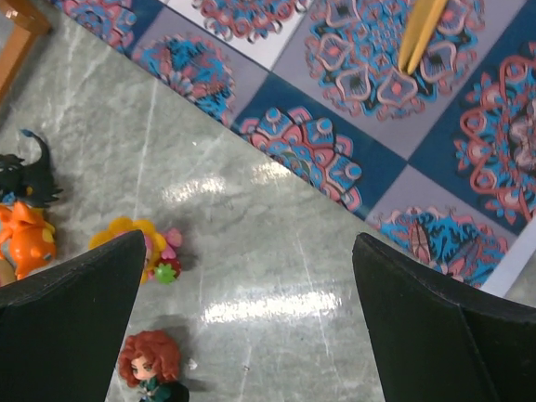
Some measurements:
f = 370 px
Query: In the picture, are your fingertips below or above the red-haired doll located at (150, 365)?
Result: above
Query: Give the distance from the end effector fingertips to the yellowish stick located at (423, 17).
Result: ~18.2 cm
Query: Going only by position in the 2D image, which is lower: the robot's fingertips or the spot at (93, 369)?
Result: the spot at (93, 369)
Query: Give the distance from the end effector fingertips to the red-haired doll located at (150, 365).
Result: ~18.9 cm
